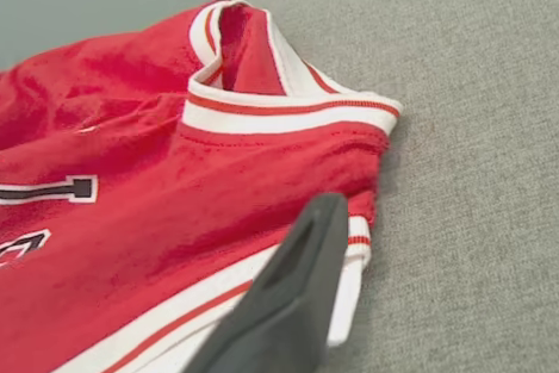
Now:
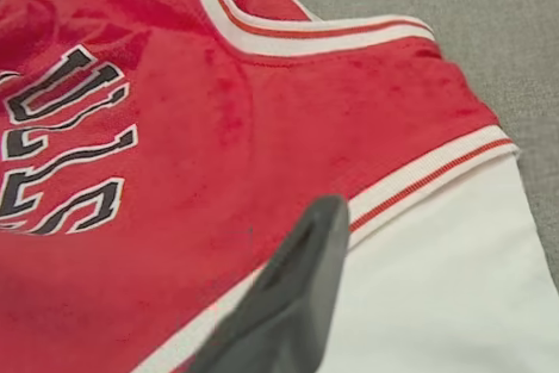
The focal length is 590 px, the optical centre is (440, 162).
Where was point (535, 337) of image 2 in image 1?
out of view
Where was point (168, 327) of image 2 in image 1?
out of view
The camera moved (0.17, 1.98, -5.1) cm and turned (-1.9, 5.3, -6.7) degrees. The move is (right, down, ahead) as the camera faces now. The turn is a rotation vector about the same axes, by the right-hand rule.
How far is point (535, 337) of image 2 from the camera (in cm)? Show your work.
In image 1: out of view, so can't triangulate
Depth by eye: about 17.6 cm
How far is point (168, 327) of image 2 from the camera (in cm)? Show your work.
In image 1: out of view, so can't triangulate
Depth by eye: about 18.7 cm
